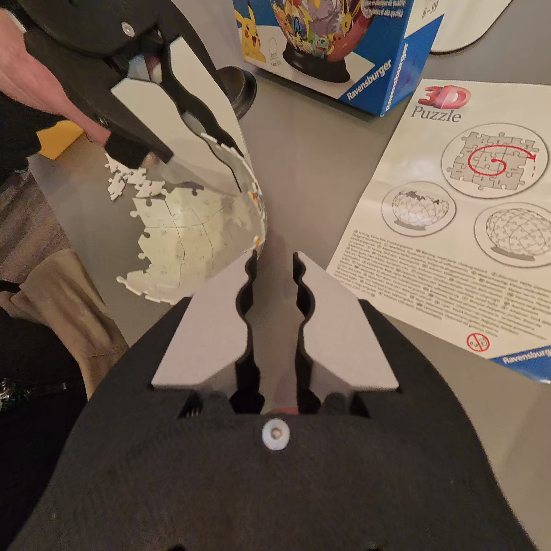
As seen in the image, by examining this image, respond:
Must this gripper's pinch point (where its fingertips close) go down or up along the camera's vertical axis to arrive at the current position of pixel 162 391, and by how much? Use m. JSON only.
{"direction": "down", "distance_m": 0.046}

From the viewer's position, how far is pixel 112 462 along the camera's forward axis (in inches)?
1.78

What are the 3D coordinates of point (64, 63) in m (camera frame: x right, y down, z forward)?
(-0.103, -0.104, 0.113)

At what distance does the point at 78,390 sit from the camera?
24.7 cm

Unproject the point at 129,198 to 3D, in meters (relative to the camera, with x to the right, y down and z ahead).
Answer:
(-0.192, -0.102, 0.304)

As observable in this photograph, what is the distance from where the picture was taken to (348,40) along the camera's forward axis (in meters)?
0.18

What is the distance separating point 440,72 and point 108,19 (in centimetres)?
25.4

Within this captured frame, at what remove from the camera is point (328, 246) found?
20.2cm

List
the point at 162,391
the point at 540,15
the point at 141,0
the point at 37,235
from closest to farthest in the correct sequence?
the point at 162,391
the point at 141,0
the point at 540,15
the point at 37,235

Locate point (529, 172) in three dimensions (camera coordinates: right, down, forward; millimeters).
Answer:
(182, -74, 166)

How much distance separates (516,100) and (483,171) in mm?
64

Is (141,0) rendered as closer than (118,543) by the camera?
No

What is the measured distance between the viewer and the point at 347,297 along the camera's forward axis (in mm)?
95

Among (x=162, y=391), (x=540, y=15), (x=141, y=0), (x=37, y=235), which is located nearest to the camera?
(x=162, y=391)

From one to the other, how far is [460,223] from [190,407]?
8.19 inches

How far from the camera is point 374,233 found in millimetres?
191

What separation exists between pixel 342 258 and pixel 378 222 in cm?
4.1

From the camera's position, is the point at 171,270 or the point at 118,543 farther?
the point at 171,270

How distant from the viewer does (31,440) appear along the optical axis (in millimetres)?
197

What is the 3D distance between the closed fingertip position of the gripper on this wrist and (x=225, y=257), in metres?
0.07

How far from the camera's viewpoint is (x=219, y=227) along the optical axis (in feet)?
0.67

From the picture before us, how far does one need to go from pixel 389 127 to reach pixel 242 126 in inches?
6.26

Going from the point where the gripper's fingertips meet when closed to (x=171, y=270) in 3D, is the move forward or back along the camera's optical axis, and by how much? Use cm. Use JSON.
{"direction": "forward", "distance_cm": 4.1}

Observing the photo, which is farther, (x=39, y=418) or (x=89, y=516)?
(x=39, y=418)

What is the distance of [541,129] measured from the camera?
0.17 m

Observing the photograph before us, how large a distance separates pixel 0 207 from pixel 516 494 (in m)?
3.02

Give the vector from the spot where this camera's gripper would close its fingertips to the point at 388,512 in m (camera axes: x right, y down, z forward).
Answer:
(0.019, 0.055, -0.113)
